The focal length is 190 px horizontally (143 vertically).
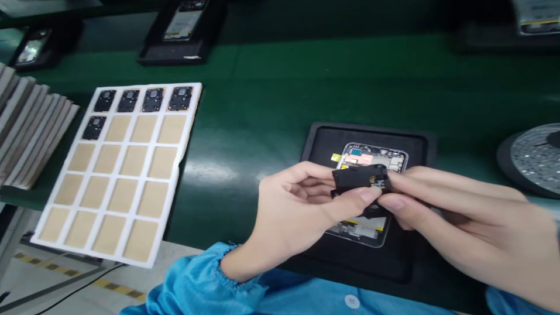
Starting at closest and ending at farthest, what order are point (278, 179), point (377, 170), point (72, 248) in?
point (377, 170)
point (278, 179)
point (72, 248)

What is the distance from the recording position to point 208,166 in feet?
0.987

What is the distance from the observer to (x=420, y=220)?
0.516 ft

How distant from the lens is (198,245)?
25.7cm

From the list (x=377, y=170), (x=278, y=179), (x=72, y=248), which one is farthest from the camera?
(x=72, y=248)

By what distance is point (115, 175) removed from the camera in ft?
0.982

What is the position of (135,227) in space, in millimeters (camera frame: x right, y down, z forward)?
(-233, 151, 270)

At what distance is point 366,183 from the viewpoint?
16.7 centimetres

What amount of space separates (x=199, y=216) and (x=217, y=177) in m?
0.084

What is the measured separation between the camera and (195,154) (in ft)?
1.026

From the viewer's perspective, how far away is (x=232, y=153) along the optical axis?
30.3cm

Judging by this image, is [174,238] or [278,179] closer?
[278,179]

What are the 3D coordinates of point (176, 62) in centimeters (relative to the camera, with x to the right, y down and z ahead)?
(-22.4, -27.2, 37.8)

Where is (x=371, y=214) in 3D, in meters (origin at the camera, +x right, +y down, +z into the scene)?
(0.080, 0.068, 0.186)

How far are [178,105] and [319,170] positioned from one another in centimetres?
31.1

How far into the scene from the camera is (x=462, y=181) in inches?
6.33

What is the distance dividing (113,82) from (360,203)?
0.549 meters

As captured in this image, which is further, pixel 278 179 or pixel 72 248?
pixel 72 248

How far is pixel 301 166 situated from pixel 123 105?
15.91 inches

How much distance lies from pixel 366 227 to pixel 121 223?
14.47 inches

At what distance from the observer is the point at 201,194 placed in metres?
0.285

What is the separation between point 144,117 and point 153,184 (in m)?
0.180
